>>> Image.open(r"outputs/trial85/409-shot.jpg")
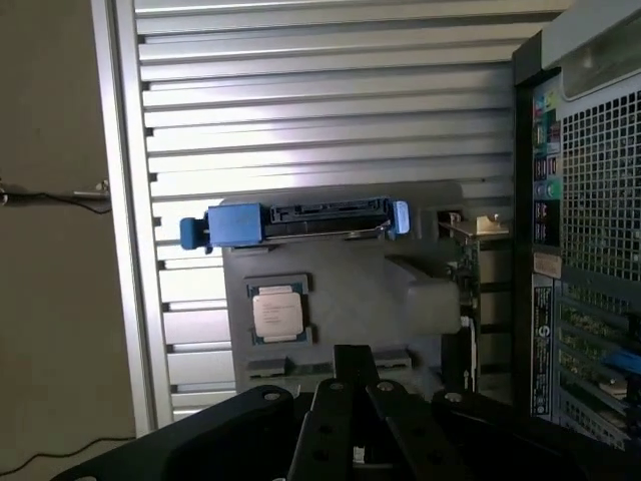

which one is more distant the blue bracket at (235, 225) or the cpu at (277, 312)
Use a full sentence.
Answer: Given the blue bracket at (235, 225) and the cpu at (277, 312), the farther one from the lens is the cpu.
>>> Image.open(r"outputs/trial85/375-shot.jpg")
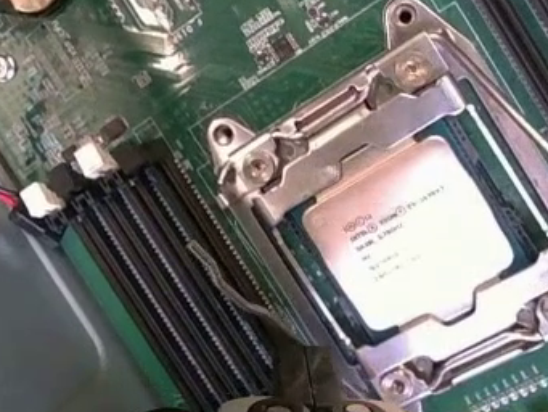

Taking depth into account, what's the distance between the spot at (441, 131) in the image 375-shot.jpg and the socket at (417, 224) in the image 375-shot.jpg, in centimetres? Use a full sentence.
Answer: The direct distance between the spot at (441, 131) in the image 375-shot.jpg and the socket at (417, 224) in the image 375-shot.jpg works out to 2.4cm.
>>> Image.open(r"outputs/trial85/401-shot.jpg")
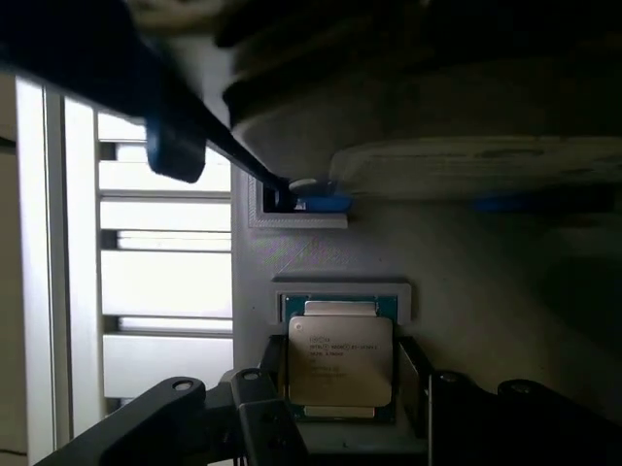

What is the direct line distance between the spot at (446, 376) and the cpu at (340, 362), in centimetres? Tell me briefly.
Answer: Straight-line distance, the spot at (446, 376) to the cpu at (340, 362): 4.8cm.
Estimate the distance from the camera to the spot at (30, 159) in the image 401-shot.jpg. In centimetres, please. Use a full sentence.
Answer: The distance between the lens and the spot at (30, 159) in the image 401-shot.jpg is 16.4cm.
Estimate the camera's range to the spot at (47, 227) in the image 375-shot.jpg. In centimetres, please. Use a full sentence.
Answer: From the lens, the spot at (47, 227) in the image 375-shot.jpg is about 17.9cm away.
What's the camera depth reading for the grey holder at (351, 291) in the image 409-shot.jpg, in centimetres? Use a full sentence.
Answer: The range from the camera to the grey holder at (351, 291) in the image 409-shot.jpg is 34.9cm.
